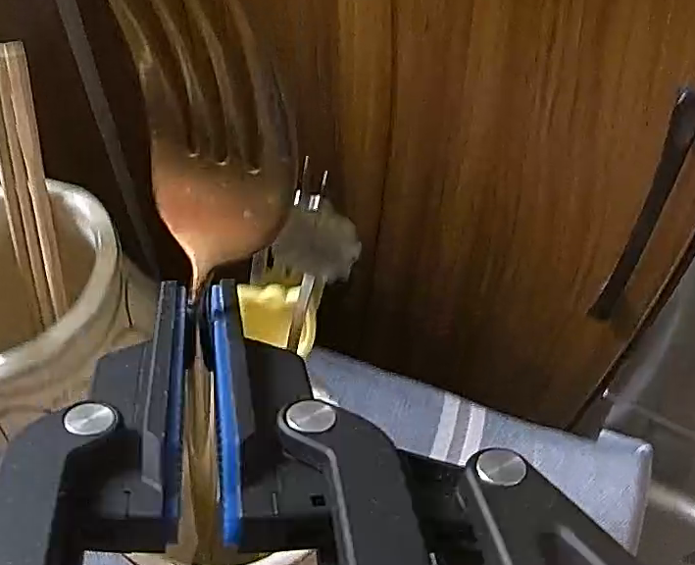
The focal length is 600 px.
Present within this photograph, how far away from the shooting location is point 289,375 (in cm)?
9.6

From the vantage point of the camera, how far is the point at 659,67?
0.729 feet

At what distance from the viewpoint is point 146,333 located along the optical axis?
19.4 centimetres

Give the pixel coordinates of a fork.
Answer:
(201, 141)

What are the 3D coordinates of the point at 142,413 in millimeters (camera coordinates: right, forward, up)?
(-28, 83, -20)

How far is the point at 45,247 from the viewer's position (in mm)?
191

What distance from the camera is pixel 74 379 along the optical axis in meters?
0.168

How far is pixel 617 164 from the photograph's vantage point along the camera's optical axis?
0.268 m

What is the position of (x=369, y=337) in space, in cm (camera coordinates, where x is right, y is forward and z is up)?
(1.9, 51.3, -4.7)

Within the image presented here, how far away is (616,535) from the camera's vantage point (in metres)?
0.262

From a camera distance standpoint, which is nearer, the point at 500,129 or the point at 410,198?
the point at 500,129

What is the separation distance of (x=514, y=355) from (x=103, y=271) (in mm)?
321

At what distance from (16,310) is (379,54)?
215mm

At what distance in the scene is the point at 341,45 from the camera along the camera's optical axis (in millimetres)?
307

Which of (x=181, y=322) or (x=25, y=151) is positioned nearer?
(x=181, y=322)

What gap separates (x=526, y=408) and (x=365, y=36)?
30.8 centimetres

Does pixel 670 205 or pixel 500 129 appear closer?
pixel 670 205

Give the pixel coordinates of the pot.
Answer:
[5,298]

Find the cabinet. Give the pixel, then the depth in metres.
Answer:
(495, 63), 0.266 metres

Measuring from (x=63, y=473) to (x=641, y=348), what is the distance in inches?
13.90
